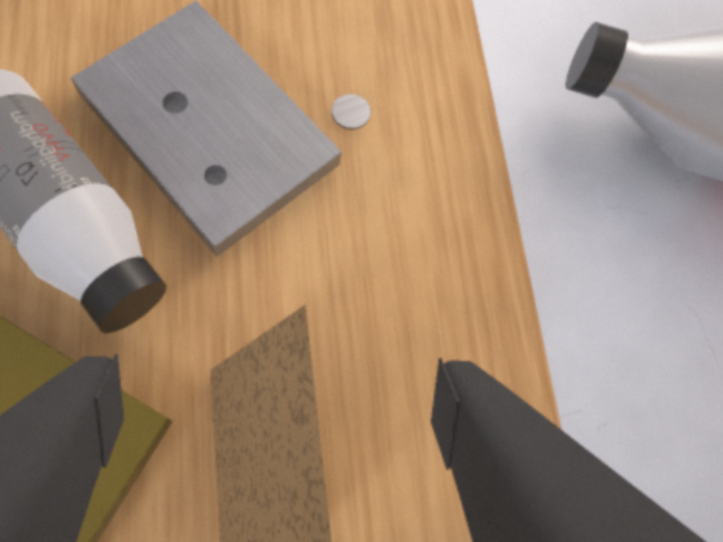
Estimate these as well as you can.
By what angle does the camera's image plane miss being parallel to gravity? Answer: roughly 70°
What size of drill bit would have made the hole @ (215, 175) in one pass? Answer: roughly 1 centimeter
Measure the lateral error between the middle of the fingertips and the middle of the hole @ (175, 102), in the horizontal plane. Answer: roughly 15 centimeters
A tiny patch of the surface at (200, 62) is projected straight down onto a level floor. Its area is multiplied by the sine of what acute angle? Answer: roughly 90°
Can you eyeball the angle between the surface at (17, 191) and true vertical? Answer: roughly 69°
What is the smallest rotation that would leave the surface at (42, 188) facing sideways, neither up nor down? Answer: roughly 90°
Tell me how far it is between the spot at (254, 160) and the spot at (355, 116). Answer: roughly 6 centimeters
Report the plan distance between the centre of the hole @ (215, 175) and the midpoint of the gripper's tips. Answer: roughly 11 centimeters
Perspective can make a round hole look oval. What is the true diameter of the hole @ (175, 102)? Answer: roughly 1 centimeter
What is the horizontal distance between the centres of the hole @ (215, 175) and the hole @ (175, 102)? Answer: roughly 4 centimeters
